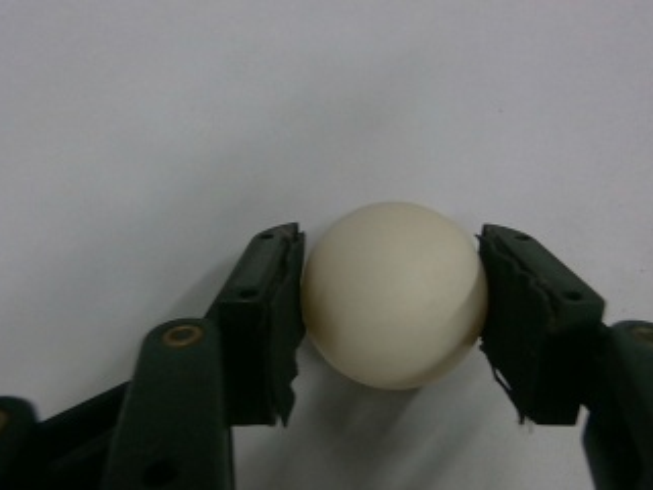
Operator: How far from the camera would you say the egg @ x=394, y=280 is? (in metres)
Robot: About 0.07 m.
